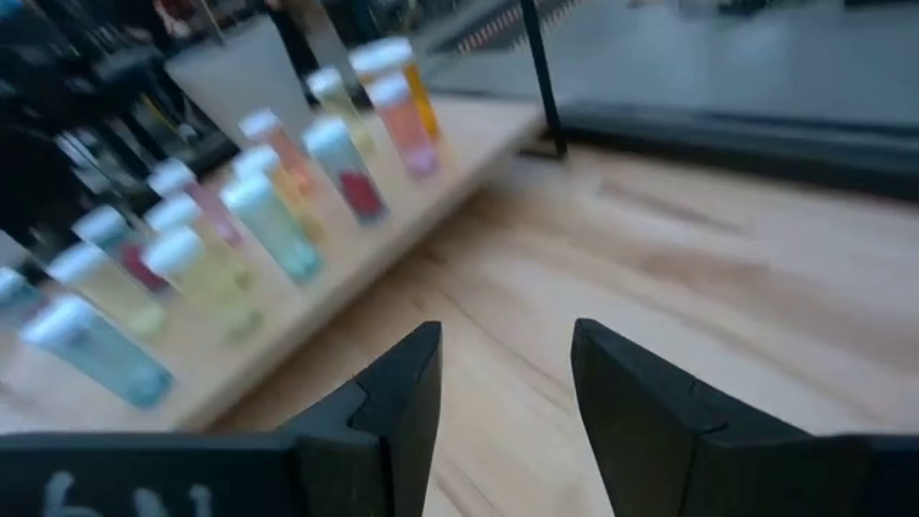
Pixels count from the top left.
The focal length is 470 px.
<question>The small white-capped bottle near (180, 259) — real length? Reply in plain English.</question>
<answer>The actual length of the small white-capped bottle near (180, 259) is close to 2.7 in.</answer>
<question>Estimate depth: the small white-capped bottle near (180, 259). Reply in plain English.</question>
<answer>The small white-capped bottle near (180, 259) lies at roughly 9.2 in from the camera.</answer>
